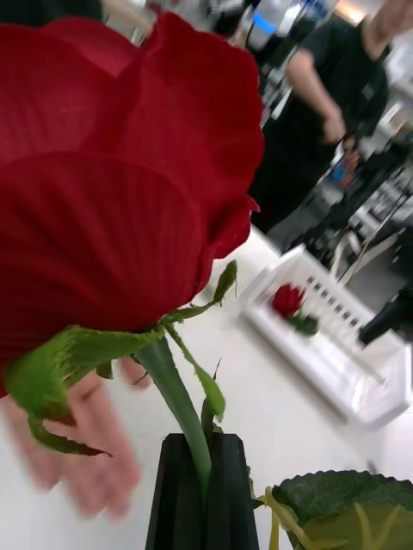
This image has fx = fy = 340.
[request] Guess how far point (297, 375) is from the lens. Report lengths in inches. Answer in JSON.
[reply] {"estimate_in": 27.0}
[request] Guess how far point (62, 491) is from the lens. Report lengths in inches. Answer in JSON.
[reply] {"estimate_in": 13.1}
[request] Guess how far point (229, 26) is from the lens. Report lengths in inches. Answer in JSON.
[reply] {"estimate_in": 81.1}
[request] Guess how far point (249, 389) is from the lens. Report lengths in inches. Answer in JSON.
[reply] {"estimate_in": 22.8}
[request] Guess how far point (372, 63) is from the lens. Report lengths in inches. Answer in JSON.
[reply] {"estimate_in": 52.5}
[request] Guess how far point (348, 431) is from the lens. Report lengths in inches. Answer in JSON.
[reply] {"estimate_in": 25.4}
